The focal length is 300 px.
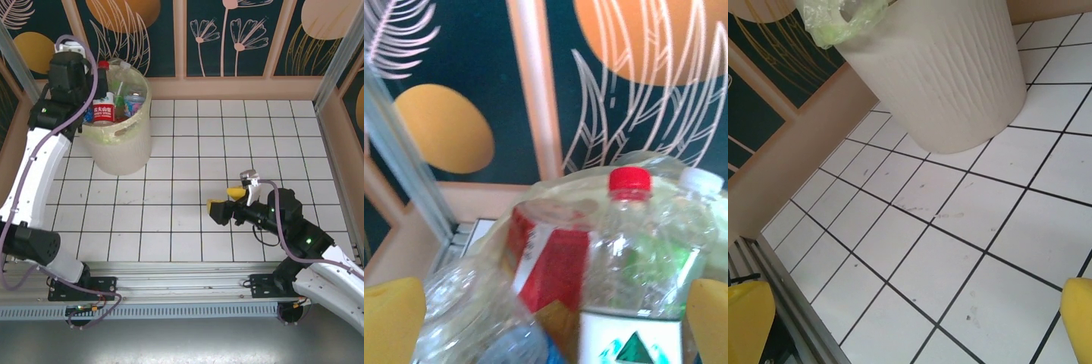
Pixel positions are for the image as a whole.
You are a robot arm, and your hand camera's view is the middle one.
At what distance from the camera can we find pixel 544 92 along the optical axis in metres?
0.410

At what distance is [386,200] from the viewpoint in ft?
1.679

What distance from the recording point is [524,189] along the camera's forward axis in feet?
1.858

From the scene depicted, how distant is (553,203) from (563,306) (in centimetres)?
8.8

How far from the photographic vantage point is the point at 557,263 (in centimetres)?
21.6

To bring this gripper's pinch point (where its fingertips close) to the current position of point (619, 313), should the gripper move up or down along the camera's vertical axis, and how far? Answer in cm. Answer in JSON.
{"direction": "down", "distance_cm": 4.2}

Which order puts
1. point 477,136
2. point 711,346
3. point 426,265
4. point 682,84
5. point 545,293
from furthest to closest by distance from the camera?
point 426,265
point 477,136
point 682,84
point 545,293
point 711,346

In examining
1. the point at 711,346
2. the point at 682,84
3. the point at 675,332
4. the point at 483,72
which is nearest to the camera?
the point at 711,346

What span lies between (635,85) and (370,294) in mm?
373

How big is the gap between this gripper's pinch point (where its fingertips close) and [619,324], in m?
0.092

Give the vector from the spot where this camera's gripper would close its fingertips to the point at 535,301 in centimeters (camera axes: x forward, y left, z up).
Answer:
(12.5, 1.1, -5.3)

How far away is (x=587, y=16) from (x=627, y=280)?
0.285 meters

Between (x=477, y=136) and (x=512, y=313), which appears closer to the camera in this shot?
(x=512, y=313)

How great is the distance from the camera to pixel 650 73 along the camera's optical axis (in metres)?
0.364

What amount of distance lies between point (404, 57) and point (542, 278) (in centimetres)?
36.1

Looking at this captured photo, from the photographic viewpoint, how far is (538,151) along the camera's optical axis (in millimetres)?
491

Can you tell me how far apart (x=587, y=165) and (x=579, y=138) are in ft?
0.187

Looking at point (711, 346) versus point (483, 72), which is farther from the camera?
point (483, 72)

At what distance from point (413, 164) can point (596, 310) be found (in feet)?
1.493

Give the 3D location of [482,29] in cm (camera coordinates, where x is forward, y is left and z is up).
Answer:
(36.5, 7.8, 18.5)

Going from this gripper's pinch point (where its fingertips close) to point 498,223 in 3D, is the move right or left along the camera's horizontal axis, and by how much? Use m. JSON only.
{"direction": "left", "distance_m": 0.044}

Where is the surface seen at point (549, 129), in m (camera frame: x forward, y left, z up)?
(0.454, -0.005, 0.080)

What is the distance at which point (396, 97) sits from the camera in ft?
1.511

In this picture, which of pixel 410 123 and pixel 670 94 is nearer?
pixel 670 94

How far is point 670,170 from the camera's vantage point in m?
0.274

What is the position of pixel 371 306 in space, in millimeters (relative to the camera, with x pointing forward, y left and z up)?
(72, 42, -30)

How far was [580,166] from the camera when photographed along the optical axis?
0.497 metres
